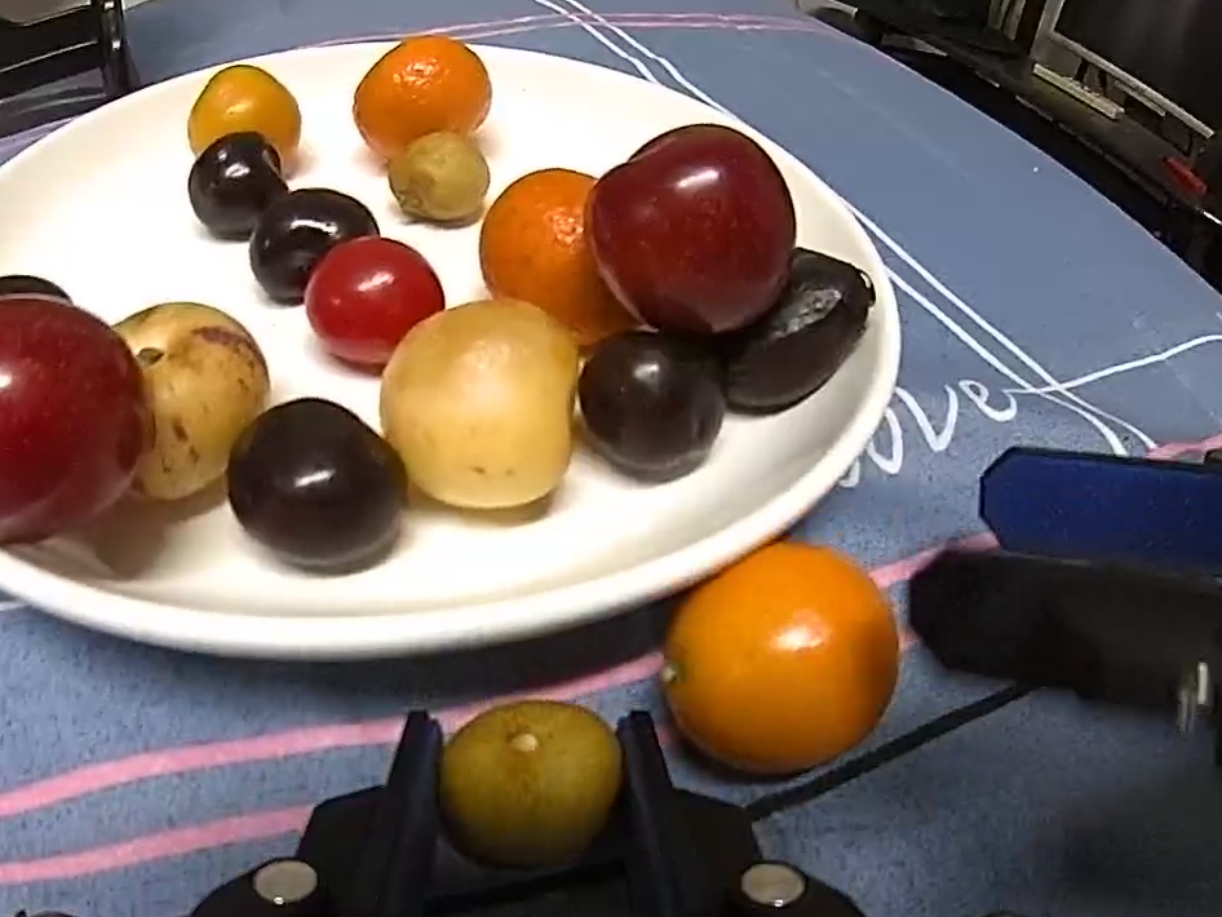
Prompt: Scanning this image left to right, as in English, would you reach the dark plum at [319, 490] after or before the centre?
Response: before

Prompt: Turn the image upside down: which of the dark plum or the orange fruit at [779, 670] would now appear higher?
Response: the orange fruit

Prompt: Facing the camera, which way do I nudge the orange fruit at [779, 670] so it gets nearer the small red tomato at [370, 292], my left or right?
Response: right

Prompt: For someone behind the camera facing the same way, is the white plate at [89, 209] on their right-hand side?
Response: no

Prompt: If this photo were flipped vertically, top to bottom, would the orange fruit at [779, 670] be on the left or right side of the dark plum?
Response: right

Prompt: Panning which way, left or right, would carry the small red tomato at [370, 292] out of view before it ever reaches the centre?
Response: right

